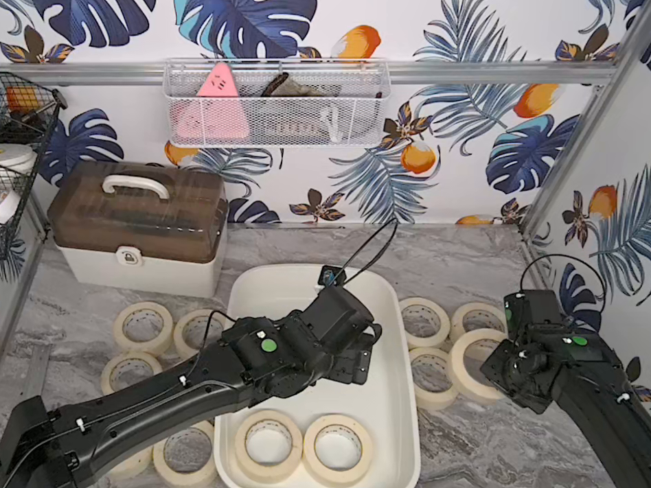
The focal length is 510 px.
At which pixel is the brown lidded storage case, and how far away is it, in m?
(161, 230), 1.009 m
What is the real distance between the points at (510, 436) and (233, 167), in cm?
76.8
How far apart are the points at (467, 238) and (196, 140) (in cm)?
69.3
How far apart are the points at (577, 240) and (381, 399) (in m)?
0.565
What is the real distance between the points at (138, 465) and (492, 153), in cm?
94.9
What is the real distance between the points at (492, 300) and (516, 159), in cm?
31.5
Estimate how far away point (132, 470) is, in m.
0.846
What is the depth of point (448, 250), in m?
1.192
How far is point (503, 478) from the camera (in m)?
0.865
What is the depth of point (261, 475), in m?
0.843
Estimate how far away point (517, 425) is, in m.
0.924
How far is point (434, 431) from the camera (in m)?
0.917
